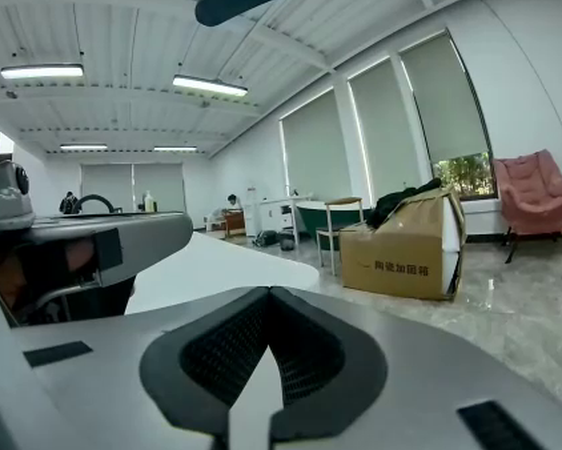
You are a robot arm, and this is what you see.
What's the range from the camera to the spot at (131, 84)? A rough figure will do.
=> 239cm
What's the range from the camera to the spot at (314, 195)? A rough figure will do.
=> 377cm
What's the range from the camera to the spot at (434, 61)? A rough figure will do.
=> 176cm
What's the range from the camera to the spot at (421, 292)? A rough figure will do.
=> 119cm
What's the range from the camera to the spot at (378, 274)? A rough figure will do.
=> 139cm
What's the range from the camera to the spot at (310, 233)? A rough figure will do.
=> 289cm
